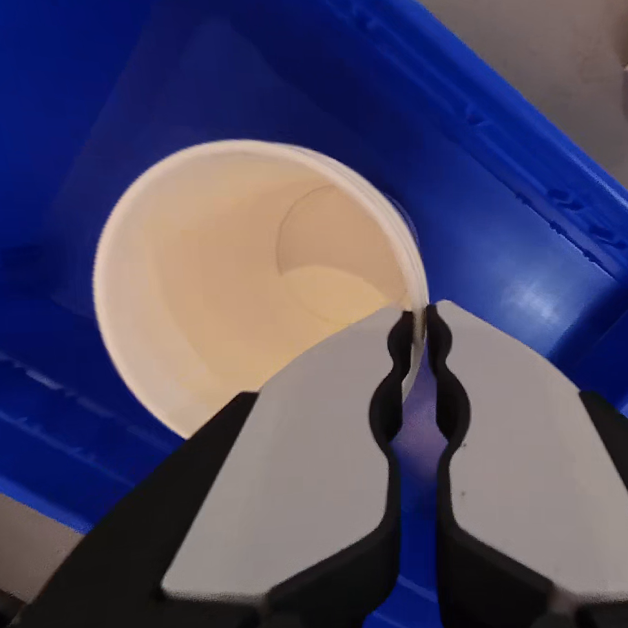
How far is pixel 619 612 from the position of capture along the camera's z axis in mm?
52

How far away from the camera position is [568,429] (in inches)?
3.07

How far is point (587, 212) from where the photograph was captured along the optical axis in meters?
0.17

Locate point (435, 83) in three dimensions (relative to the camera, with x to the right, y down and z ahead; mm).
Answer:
(43, -77, 175)

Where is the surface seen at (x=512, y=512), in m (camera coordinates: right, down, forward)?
(0.028, 0.028, 0.067)

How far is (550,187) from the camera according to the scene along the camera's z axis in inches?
7.34

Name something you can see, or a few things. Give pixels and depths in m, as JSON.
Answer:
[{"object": "blue bin", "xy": [6, 62], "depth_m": 0.210}]

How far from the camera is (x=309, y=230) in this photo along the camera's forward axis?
0.18 meters

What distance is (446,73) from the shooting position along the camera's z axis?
162 millimetres

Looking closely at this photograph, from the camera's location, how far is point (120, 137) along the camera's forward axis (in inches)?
10.67

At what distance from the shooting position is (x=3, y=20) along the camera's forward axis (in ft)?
0.65
